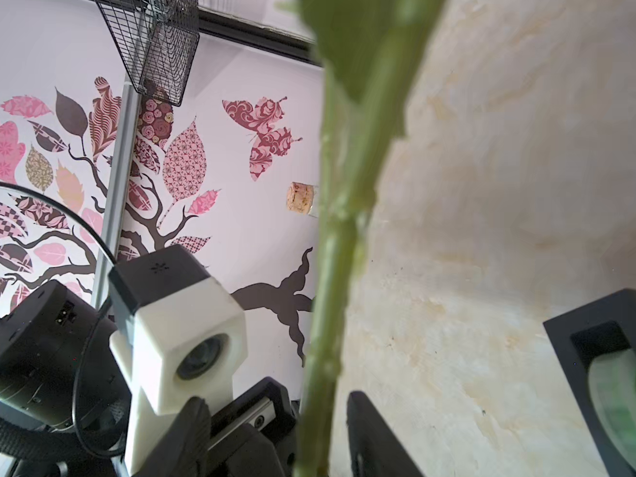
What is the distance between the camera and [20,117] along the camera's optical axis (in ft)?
1.814

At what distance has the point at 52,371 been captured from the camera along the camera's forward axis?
0.156m

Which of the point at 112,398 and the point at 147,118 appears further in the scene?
the point at 147,118

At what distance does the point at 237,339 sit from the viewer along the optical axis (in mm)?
117

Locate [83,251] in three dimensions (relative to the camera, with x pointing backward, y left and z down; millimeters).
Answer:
(-604, 477, 24)

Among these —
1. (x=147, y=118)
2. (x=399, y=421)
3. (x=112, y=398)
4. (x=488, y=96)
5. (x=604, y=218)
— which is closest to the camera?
(x=112, y=398)

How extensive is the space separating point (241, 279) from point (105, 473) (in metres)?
0.518

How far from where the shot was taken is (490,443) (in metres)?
0.286

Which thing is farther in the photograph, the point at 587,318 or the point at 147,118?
the point at 147,118

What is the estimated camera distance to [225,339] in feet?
0.376

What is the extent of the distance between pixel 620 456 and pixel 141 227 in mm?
701

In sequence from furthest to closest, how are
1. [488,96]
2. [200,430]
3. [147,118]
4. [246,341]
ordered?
[147,118], [488,96], [246,341], [200,430]

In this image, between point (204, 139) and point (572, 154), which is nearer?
point (572, 154)

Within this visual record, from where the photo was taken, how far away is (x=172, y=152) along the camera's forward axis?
2.138 feet

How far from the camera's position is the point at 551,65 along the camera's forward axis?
11.55 inches

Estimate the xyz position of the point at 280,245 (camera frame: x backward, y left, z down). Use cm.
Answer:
(-73.8, 9.0, 1.3)

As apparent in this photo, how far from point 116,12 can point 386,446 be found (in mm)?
783

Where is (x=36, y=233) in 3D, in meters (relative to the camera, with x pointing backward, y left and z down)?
(-0.574, 0.557, -0.009)

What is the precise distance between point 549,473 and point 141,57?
30.94 inches

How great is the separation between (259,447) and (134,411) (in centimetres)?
5.6

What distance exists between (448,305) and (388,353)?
4.81 inches

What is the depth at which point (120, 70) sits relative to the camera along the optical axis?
60.9 centimetres

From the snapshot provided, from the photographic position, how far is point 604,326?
180 millimetres
